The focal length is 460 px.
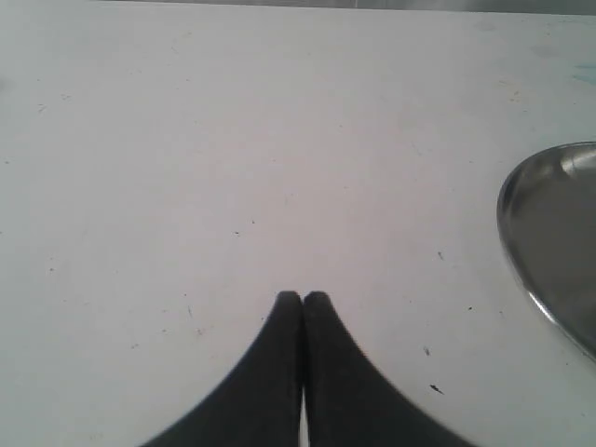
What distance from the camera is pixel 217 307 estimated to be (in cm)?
27.1

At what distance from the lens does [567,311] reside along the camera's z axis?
27.7 cm

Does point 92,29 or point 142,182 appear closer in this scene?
point 142,182

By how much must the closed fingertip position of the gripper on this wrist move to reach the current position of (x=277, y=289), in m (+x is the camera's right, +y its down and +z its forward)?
(-0.014, 0.022, 0.164)

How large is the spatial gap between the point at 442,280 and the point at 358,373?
0.231 m

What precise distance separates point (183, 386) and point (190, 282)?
2.64 inches

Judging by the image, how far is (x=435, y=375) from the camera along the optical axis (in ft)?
0.801

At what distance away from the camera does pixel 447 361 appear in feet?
0.822

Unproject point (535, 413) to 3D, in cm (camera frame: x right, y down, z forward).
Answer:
(11.9, 10.5, 23.1)

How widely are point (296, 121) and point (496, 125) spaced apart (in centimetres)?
19.1

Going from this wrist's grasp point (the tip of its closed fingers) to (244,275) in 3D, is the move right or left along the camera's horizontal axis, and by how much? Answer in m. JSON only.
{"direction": "left", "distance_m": 0.035}

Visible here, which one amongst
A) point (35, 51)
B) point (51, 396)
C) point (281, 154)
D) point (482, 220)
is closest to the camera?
point (51, 396)

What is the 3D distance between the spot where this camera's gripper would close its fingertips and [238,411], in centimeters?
5.3

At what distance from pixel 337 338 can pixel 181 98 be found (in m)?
0.412

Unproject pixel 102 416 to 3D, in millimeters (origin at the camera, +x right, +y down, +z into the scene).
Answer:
(-94, 103, 223)

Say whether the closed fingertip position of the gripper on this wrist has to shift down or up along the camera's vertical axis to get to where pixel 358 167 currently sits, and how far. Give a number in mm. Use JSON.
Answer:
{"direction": "up", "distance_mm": 62}

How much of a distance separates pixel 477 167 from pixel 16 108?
1.376ft

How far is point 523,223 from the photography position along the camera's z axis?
33.3 centimetres

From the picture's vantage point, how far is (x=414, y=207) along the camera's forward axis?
346mm

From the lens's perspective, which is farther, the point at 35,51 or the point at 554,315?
the point at 35,51

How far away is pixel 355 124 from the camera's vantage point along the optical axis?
0.435 metres

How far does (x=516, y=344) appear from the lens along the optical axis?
0.855 ft

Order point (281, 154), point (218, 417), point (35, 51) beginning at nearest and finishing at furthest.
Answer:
point (218, 417) < point (281, 154) < point (35, 51)

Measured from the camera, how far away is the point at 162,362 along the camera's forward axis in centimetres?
24.5

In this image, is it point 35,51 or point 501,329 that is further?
point 35,51

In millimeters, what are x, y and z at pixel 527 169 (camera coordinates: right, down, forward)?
(179, -25, 360)

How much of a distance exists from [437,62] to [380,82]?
9.2cm
